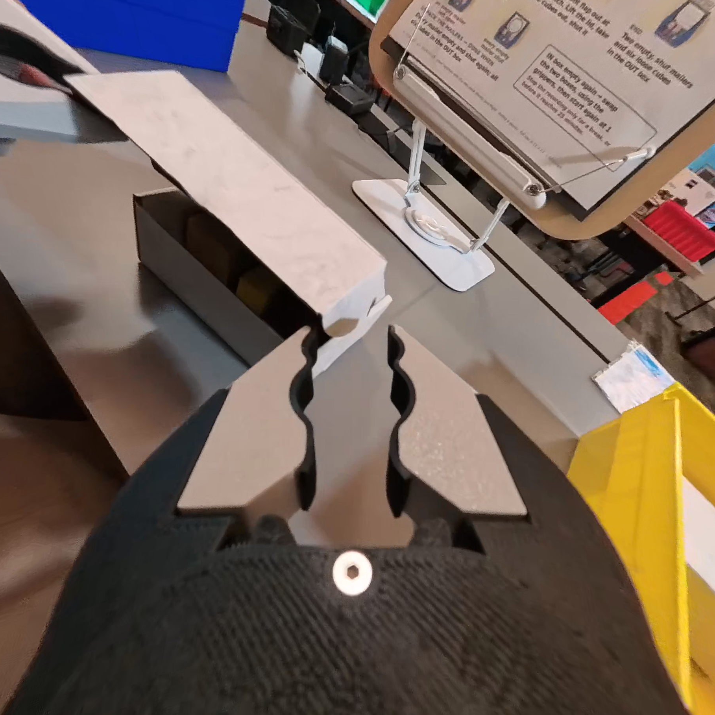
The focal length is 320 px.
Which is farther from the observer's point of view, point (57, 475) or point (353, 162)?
point (353, 162)

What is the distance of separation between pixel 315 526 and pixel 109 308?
0.624 feet

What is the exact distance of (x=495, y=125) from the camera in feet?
1.03

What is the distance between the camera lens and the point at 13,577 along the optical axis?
0.17m

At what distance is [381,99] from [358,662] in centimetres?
346.7

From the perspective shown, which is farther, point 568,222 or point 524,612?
point 568,222

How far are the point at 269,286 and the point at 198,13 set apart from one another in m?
0.44

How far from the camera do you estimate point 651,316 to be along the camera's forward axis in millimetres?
3595

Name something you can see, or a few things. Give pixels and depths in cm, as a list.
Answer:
- yellow cube [258,289]: 21.0 cm
- blue bin [140,17]: 35.3 cm
- grey worktop [487,344]: 38.6 cm
- yellow bin [638,508]: 20.5 cm
- white stand [438,238]: 46.9 cm
- mailer box [205,270]: 19.3 cm

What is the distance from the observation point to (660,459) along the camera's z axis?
226mm

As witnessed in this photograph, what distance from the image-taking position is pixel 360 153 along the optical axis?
0.54 metres

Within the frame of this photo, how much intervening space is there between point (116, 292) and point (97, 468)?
0.12 meters

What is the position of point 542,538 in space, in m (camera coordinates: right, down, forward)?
(0.034, 0.033, 0.059)

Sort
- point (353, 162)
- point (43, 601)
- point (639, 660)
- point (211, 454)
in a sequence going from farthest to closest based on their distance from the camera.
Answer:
point (353, 162), point (43, 601), point (211, 454), point (639, 660)

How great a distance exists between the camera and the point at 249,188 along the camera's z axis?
5.58 inches

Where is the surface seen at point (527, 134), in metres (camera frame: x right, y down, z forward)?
(0.164, -0.217, 0.307)

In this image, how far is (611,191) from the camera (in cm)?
29.3

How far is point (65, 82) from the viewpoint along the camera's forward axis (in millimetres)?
143
